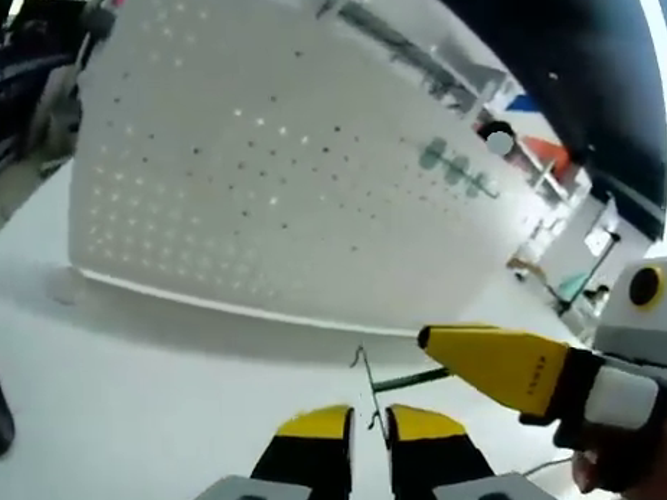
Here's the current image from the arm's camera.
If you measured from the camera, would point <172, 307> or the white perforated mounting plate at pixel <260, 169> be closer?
The white perforated mounting plate at pixel <260, 169>.
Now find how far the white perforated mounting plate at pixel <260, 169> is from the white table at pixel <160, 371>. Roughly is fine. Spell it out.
Two hundred forty-seven millimetres.
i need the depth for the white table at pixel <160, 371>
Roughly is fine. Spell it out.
Two hundred eighty-three millimetres.
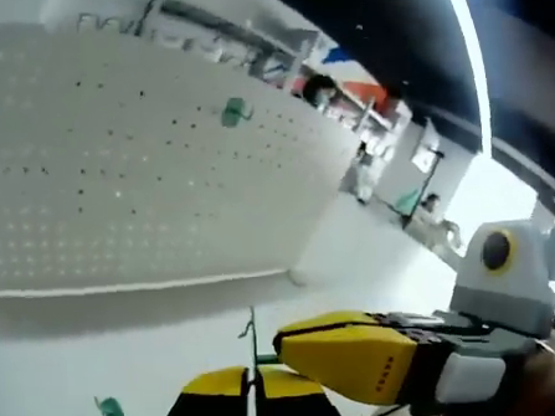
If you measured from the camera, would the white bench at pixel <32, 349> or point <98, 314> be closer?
The white bench at pixel <32, 349>.
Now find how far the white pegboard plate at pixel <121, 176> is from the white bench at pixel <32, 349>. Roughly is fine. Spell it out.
Two hundred sixty-seven millimetres.
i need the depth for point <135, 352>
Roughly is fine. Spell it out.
Two hundred eighty-four millimetres.
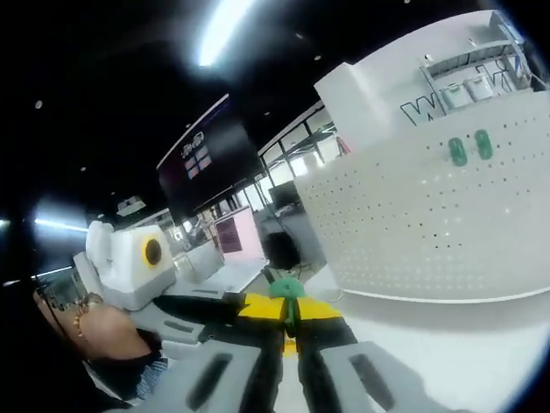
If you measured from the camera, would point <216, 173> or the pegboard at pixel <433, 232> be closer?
The pegboard at pixel <433, 232>.
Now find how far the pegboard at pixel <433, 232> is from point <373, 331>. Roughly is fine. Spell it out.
Two hundred forty-seven millimetres.
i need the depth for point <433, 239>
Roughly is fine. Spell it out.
Two hundred forty-two millimetres.
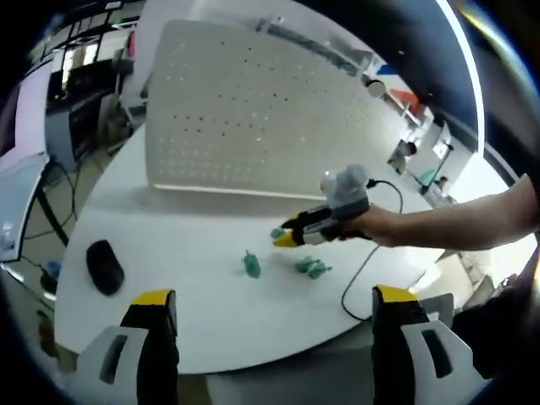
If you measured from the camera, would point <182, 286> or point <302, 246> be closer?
Point <182, 286>.
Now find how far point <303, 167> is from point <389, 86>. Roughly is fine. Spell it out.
Four thousand sixty millimetres.
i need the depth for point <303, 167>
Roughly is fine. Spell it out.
Four hundred sixty-two millimetres.
